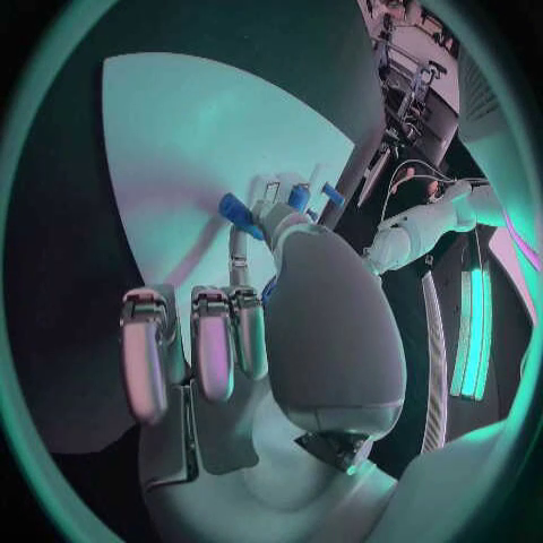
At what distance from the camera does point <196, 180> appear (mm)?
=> 91 millimeters
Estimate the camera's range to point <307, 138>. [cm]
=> 14.4 centimeters
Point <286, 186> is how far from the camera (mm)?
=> 146 millimeters
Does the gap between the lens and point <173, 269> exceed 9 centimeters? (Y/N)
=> Y
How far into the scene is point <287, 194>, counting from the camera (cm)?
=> 15.3 centimeters
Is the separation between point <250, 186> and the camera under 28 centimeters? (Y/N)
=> Y
